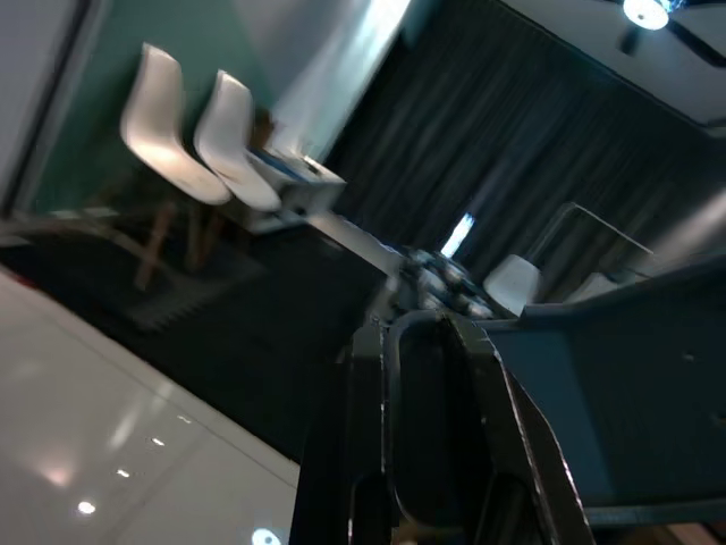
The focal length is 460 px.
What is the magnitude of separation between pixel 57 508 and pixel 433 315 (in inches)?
40.53

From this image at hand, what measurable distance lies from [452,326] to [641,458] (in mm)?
55

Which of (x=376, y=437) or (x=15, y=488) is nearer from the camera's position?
(x=376, y=437)

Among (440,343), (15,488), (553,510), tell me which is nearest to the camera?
(553,510)

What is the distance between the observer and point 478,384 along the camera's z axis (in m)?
0.076

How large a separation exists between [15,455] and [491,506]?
1.094 metres

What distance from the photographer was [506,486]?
6.4 cm

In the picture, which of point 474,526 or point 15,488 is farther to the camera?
point 15,488

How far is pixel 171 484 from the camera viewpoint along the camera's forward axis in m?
0.969

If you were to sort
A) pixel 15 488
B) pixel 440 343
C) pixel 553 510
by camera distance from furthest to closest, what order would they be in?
pixel 15 488 > pixel 440 343 > pixel 553 510

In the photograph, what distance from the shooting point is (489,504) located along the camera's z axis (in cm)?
6.6

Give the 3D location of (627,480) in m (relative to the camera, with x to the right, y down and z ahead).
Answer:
(0.058, 0.047, 0.101)

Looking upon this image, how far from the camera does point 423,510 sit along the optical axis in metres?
0.081

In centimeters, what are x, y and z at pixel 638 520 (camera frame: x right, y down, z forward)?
(5.6, 5.2, 9.4)

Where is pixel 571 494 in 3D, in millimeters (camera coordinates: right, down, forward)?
(28, 31, 64)

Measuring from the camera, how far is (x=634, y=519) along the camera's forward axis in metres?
0.094

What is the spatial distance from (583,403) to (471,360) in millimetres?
53

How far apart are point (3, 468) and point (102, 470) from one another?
160 millimetres

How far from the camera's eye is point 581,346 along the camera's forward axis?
12.1 cm

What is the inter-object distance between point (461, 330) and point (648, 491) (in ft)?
0.186

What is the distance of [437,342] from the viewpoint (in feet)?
0.331

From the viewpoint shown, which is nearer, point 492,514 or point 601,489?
point 492,514

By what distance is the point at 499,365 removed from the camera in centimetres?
8.0
